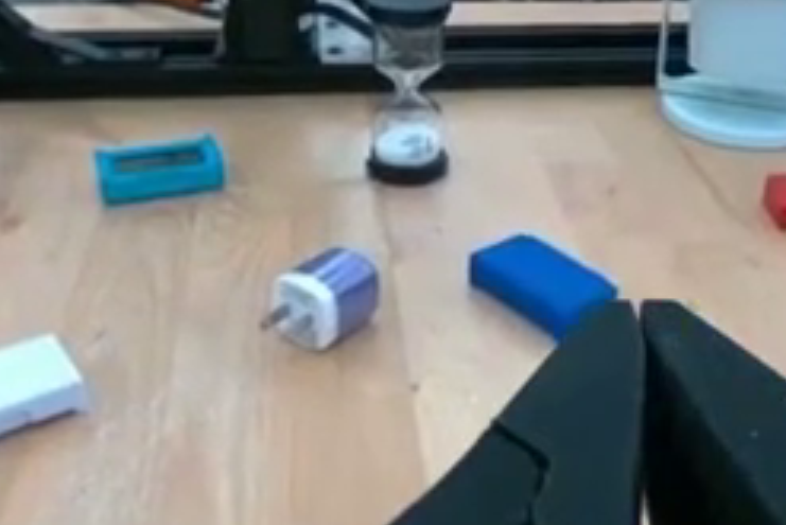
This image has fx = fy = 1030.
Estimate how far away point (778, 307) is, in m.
0.479
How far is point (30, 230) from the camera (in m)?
0.501
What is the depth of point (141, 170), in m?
0.533
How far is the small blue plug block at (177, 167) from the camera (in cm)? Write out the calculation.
Physical size ≈ 6.0 cm
Endpoints: (100, 179), (220, 161)
Size in the image = √((220 - 100)² + (179 - 161)²) = 121 px
Depth = focal length · physical size / size in the image = 1030 · 6.0 / 121 = 51.1 cm
